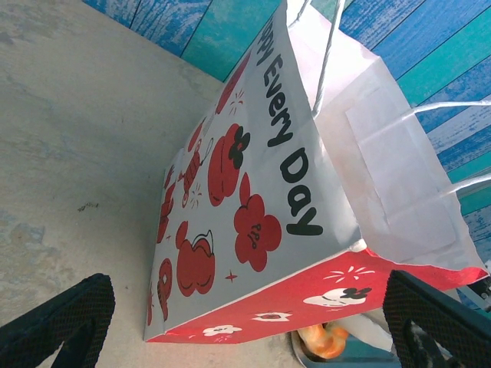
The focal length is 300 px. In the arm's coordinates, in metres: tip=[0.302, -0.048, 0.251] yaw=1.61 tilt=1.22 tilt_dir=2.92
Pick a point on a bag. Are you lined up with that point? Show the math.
Bag: at (273, 195)
Where the gripper would land if lowered vertically: (84, 367)
Offset right in the picture ≈ 0.026 m
Offset up in the picture ≈ 0.057 m
Picture right, in the arm's axes = (cos(yaw), sin(yaw)) = (cos(1.61), sin(1.61)) = (-0.039, 0.999)
Picture up, in the arm's axes = (-sin(yaw), cos(yaw)) = (-0.999, -0.039)
Move = offset right * picture right + offset up * picture up = 0.026 * (-0.039, 0.999) + 0.057 * (-0.999, -0.039) = (-0.058, 0.024) m
Target = tip + move = (0.302, -0.048) + (-0.058, 0.024) = (0.244, -0.024) m
Length of the move = sqrt((-0.058)^2 + 0.024^2) = 0.063 m
Lined up (within 0.02 m)? 0.063 >= 0.02, so no
